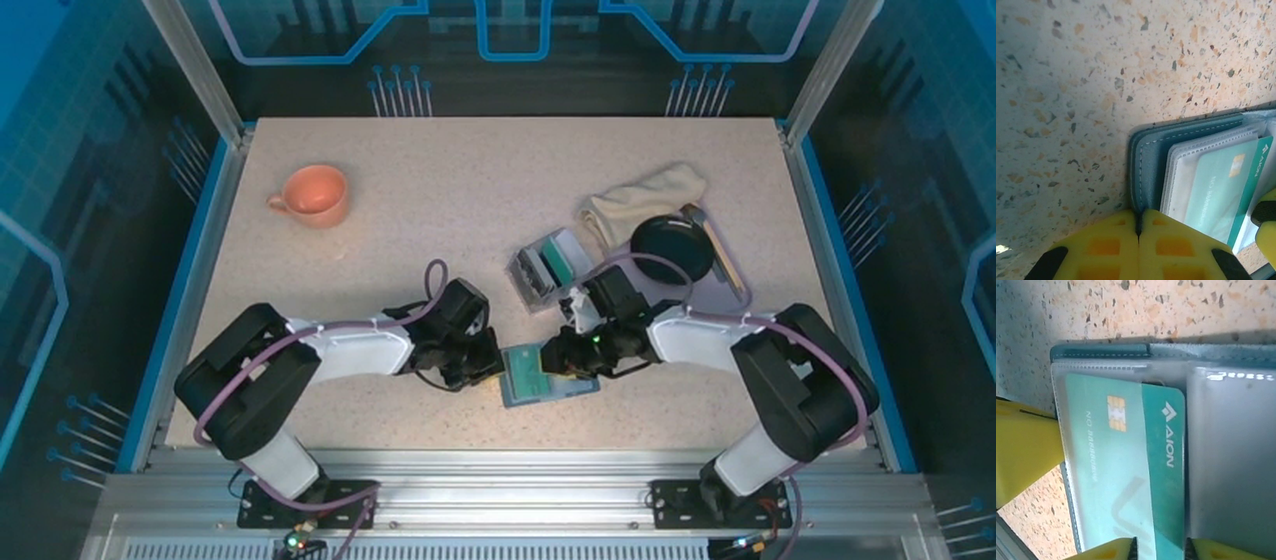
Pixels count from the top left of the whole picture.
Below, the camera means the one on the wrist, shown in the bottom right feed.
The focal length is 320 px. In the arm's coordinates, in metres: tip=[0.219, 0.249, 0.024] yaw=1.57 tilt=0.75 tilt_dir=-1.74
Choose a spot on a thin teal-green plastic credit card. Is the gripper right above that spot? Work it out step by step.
Thin teal-green plastic credit card: at (1116, 497)
Going straight down, the gripper lands at: (1177, 542)
Gap right in the image ≈ -0.029 m
Gap up in the image ≈ 0.005 m
Image right, in the arm's axes = (cos(yaw), sin(yaw)) = (cos(1.57), sin(1.57)) = (0.001, 1.000)
Image up, in the arm's axes = (-sin(yaw), cos(yaw)) = (-1.000, 0.001)
Move = gap right × image right + gap up × image up = -0.029 × (0.001, 1.000) + 0.005 × (-1.000, 0.001) = (-0.005, -0.029) m
Target = tip + move = (0.219, 0.249) + (-0.005, -0.029) = (0.214, 0.220) m
Length of the move = √((-0.005)² + (-0.029)²) = 0.029 m
Lined up (within 0.02 m)? 0.029 ≥ 0.02, so no
